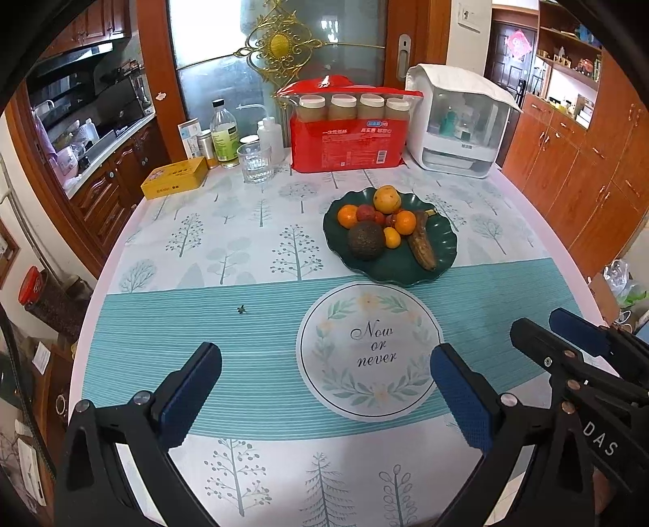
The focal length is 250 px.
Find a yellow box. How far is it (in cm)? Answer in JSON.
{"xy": [181, 176], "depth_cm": 53.3}
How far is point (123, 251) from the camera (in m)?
0.437
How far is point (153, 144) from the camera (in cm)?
150.2
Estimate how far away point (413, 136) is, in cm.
57.6
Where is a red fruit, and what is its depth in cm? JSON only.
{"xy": [366, 213], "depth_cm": 39.7}
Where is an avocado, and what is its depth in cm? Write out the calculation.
Location: (366, 238)
Endpoints: (365, 221), (367, 260)
Size in the image = √((367 − 365)² + (260 − 221)²) = 39 px
Actual size ≈ 6.1 cm
Distance = focal length × actual size / size in the image = 250 × 6.1 / 39 = 39.1 cm
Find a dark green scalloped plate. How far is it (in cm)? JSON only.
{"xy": [397, 268], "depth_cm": 39.3}
